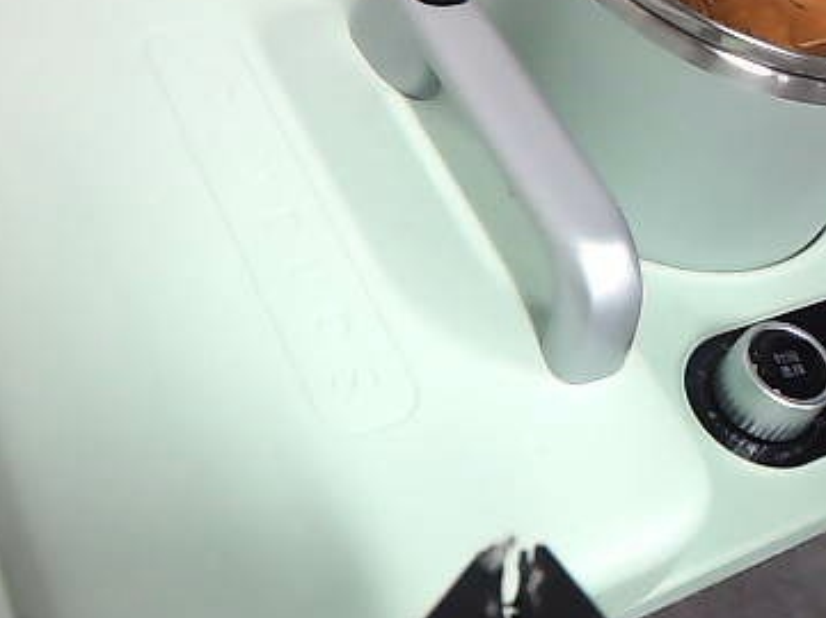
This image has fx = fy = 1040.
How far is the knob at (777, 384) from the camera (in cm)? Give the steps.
True size ≈ 3.3 cm
Edge pixels: (735, 342), (813, 419)
Size in pixels = √((813 - 735)² + (419 - 342)²) = 110 px
Distance = focal length · true size / size in pixels = 1040 · 3.3 / 110 = 31.2 cm
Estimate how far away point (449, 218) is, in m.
0.306
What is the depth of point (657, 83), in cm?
30.7
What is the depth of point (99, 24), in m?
0.317
